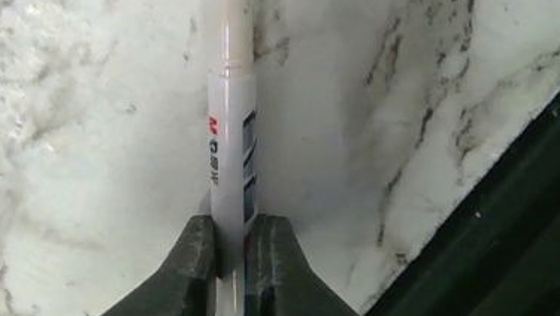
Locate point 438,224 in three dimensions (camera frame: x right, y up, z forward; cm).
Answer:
(3.7, -1.6, 15.5)

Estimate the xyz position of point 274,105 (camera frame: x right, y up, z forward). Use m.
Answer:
(-0.001, 0.011, 0.140)

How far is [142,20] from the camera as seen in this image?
131 millimetres

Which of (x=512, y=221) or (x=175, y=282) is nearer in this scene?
(x=175, y=282)

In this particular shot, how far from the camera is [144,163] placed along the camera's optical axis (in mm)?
145

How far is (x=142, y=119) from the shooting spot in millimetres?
140

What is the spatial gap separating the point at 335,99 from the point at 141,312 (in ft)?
0.23

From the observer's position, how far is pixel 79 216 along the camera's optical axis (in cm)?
15.0

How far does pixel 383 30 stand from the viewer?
0.13m

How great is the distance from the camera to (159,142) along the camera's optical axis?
0.14 metres

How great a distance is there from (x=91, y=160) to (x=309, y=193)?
0.05m

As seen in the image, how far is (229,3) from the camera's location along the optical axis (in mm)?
128

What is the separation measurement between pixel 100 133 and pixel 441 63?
0.07m

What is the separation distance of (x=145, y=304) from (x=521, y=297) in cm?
10.2

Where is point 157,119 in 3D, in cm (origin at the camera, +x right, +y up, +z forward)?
(-2.7, 0.8, 14.0)

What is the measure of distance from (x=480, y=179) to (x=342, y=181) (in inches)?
1.28

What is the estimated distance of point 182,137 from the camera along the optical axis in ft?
0.47

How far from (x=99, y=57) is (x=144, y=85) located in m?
0.01

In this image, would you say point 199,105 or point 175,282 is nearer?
point 175,282

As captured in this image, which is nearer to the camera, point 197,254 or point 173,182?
point 197,254

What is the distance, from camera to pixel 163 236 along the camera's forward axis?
15.3 cm
